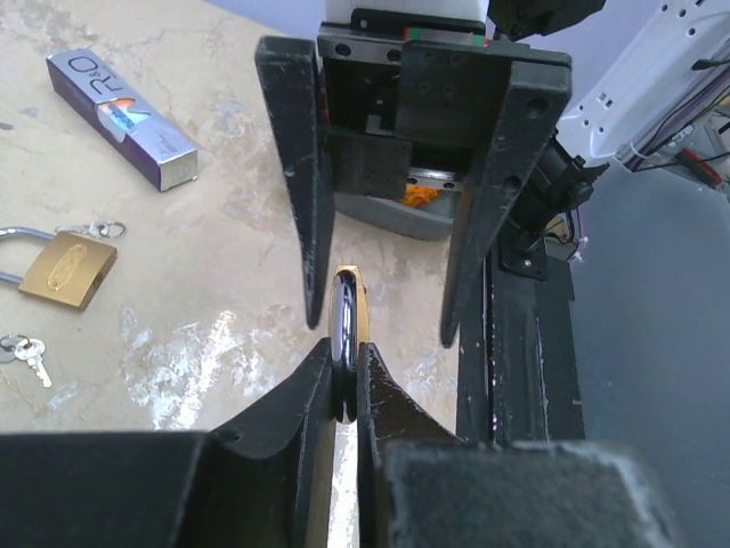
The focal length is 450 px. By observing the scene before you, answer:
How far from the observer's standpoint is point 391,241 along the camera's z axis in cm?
55.0

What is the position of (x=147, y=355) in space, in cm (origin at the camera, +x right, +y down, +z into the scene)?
(-19.7, 6.8, 38.6)

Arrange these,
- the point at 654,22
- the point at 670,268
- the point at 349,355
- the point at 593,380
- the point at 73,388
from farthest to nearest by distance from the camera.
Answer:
the point at 670,268 → the point at 593,380 → the point at 654,22 → the point at 73,388 → the point at 349,355

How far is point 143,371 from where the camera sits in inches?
14.90

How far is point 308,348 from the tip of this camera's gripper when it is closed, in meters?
0.301

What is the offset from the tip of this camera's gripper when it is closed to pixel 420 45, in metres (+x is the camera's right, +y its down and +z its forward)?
(0.025, -0.106, 0.007)

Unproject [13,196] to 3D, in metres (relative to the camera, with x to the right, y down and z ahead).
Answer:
(-0.344, -0.077, 0.421)

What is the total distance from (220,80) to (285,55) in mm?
521

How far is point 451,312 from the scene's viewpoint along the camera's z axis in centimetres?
20.1

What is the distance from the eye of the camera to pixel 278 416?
0.085 m

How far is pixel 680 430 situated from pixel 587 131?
1.224ft

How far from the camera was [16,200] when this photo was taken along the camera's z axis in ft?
1.382

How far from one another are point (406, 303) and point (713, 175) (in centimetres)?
81.6

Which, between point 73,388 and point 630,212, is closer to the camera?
point 73,388

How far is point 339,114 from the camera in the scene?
20.3cm

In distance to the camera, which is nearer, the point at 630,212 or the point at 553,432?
the point at 553,432

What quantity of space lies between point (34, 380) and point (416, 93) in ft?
1.208

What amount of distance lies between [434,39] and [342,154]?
0.238ft

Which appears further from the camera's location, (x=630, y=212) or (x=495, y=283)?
(x=630, y=212)

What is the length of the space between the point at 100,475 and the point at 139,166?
1.692ft

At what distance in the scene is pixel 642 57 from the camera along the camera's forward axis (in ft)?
1.408

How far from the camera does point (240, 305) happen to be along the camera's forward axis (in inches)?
17.33

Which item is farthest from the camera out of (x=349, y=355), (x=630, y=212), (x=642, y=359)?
(x=630, y=212)

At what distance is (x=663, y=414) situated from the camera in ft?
1.754

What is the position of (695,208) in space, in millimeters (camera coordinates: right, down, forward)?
(615, -132, 836)

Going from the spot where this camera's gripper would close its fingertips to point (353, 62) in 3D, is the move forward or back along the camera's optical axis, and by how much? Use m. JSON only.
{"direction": "forward", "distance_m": 0.034}

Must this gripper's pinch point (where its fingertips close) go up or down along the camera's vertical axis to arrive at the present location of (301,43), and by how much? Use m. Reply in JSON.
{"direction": "up", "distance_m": 0.106}
